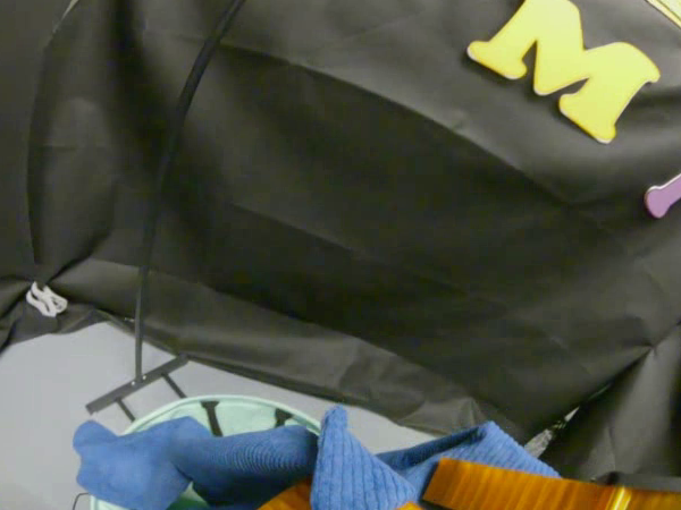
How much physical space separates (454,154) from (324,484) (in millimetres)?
602

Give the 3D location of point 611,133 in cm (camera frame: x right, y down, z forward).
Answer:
(48.6, -28.5, 49.5)

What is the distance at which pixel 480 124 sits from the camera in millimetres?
549

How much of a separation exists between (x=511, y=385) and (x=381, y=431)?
394 millimetres

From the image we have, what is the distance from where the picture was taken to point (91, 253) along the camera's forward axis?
2.495ft

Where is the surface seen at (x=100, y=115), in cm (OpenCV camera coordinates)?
(-48.0, -35.6, 57.6)

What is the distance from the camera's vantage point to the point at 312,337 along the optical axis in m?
0.884

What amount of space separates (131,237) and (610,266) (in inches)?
42.26

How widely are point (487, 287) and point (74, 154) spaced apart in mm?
948

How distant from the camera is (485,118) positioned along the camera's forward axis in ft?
1.778

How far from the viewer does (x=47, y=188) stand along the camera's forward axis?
0.622m

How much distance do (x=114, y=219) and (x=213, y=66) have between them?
45.5 cm

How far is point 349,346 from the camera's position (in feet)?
2.856

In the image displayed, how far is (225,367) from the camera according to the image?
908mm

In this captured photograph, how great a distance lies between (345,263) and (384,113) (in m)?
0.344

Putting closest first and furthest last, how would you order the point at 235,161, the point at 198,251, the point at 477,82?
the point at 477,82
the point at 235,161
the point at 198,251

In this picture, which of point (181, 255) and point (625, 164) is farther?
point (181, 255)

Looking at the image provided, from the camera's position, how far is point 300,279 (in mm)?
778

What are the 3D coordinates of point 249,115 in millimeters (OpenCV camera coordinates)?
(-159, -291, 595)

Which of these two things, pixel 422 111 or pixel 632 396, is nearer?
pixel 422 111

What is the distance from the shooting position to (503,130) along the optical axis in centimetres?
54.7

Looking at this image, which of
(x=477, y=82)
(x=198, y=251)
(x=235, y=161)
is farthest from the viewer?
(x=198, y=251)

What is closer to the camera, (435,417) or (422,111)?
(422,111)
